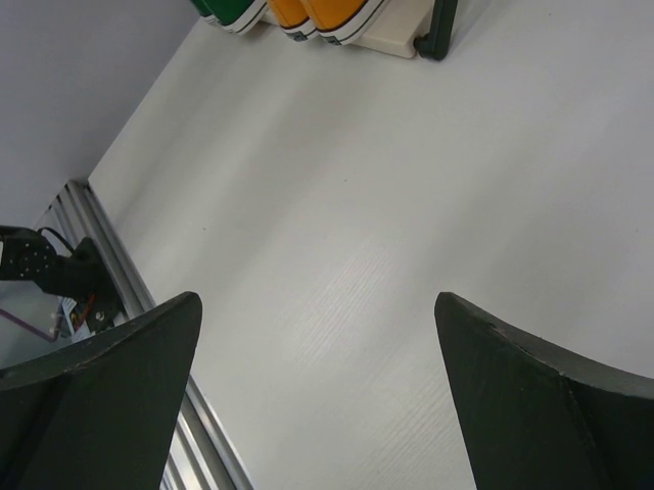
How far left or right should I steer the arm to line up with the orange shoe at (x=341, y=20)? Right 2.2 cm.
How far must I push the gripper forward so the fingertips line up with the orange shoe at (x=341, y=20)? Around 41.2 cm.
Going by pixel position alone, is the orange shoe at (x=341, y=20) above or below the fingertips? Above.
